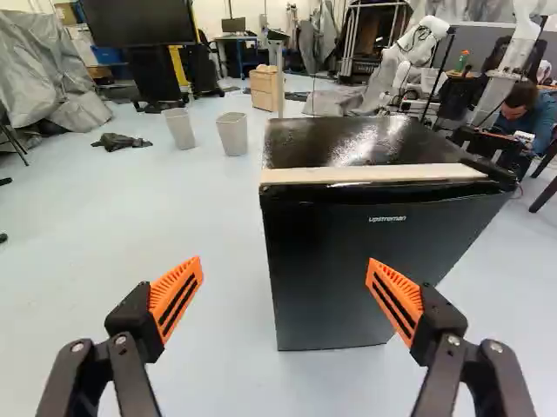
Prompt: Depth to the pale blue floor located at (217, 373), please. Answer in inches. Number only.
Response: 32

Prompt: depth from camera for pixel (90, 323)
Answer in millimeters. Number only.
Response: 945

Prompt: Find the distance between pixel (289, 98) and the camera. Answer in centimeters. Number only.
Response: 441

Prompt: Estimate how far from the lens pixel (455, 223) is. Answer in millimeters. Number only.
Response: 419

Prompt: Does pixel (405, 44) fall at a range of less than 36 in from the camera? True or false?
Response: false

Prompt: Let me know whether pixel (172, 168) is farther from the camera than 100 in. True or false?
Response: false

